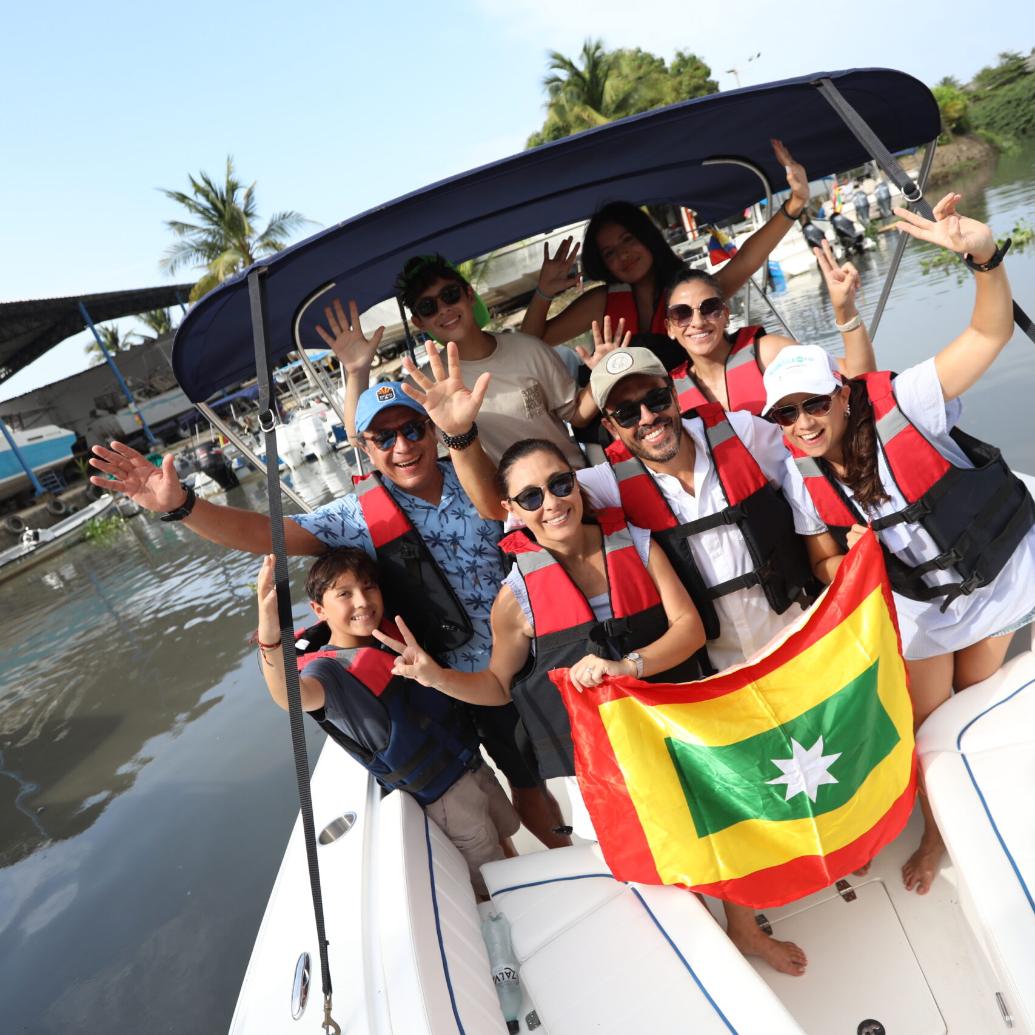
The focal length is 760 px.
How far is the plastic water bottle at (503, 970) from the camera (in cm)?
197.4
